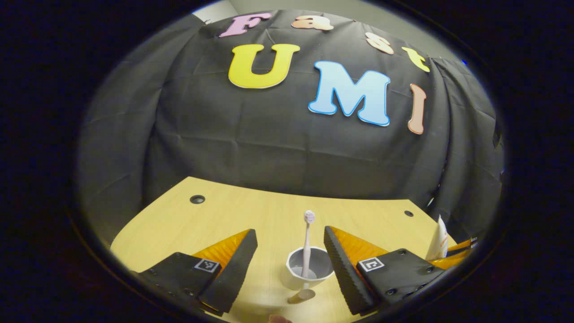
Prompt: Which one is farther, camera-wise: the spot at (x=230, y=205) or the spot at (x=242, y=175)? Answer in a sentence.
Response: My answer is the spot at (x=242, y=175).

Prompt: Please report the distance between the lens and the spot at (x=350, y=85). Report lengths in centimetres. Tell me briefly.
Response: Roughly 51.3 cm from the viewpoint.

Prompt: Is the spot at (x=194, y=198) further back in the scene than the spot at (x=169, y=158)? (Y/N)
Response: N

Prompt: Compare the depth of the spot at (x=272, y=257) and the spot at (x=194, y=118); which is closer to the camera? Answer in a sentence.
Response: The spot at (x=272, y=257) is the nearer one.

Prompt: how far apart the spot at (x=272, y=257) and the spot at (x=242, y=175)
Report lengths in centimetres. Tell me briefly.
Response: Estimated: 45.9 cm.

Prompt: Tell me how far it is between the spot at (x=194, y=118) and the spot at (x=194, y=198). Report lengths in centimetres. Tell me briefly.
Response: ~43.0 cm

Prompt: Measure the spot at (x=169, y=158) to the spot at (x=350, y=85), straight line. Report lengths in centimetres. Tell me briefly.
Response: Roughly 102.5 cm in a straight line.

